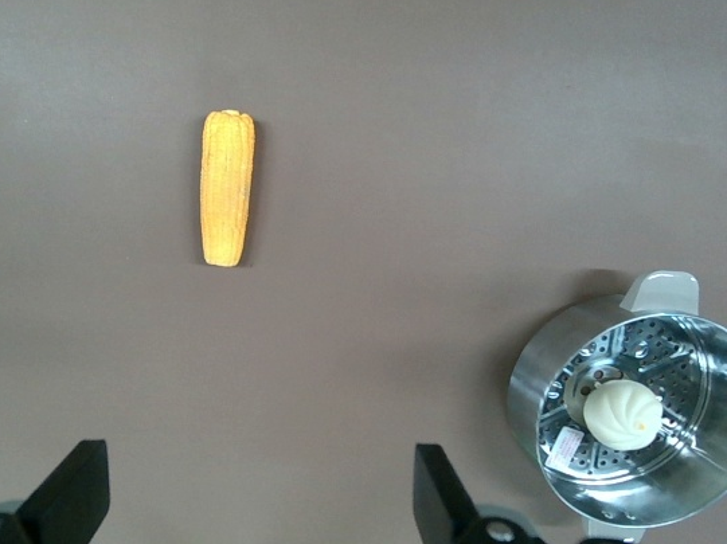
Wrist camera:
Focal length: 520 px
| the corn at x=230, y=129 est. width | 47 mm |
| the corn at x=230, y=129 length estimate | 153 mm |
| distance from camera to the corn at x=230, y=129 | 500 mm |
